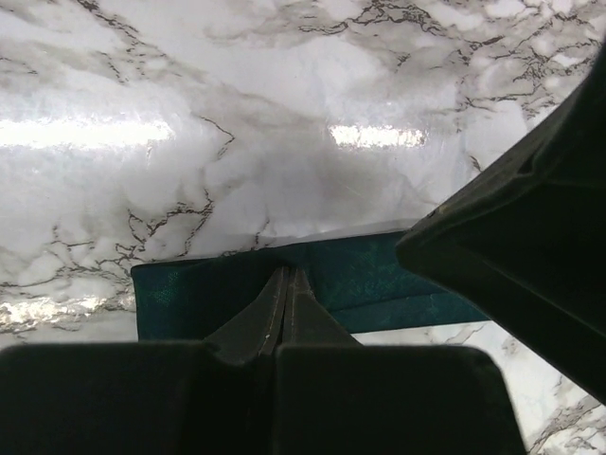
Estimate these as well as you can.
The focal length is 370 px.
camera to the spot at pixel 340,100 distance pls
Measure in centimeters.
15.6 centimeters.

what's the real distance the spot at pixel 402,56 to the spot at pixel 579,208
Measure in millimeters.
118 millimeters.

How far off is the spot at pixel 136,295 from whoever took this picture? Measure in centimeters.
13.9 centimeters.

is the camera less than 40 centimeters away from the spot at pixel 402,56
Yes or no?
Yes.

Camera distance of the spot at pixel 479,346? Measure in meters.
0.206 meters.

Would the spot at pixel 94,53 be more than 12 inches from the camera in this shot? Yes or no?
No.

